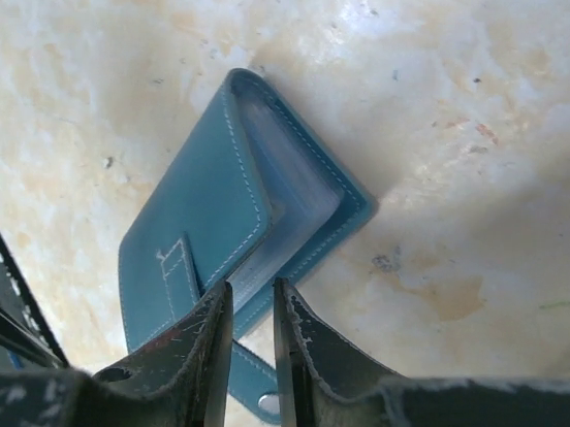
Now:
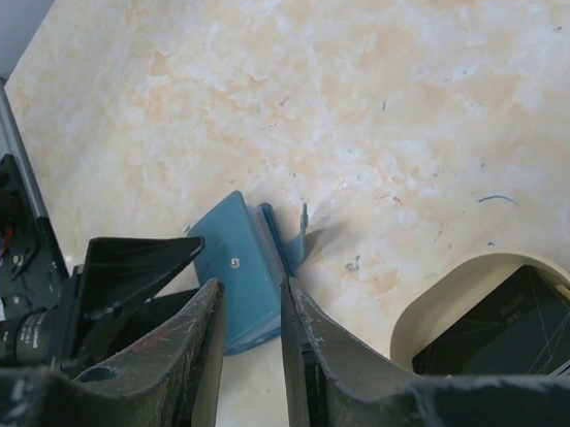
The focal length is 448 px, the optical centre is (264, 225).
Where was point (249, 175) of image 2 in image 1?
[184, 70]
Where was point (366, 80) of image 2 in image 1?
out of view
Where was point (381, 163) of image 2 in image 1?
[449, 41]
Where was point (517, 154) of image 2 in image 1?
out of view
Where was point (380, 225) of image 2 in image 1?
[445, 186]
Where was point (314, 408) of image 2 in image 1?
on the gripper
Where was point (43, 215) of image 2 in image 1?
out of view
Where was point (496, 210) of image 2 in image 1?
out of view
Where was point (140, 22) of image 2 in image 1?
out of view
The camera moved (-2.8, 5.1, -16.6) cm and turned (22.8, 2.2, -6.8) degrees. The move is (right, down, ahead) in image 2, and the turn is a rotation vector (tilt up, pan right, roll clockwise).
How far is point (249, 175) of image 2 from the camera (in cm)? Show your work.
Same point in image 1: (184, 70)
Lens distortion: small
Without the rotation = (184, 70) rotated by (-22.8, -2.2, 6.8) degrees = (179, 244)
Disparity in x = 179 − 249 = -70 px
Pixels from centre = 179 − 264 = -85 px
Depth = (focal length × move right − pixels from centre × move ahead) / disparity = (448 × (-2.8) − (-85) × (-16.6)) / (-70) = (-1254.4 − 1411) / (-70) = -2665.4 / (-70) = 38.1 cm
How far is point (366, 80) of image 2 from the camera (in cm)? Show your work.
Same point in image 1: out of view, so can't triangulate
Depth by eye ≈ 33.3 cm
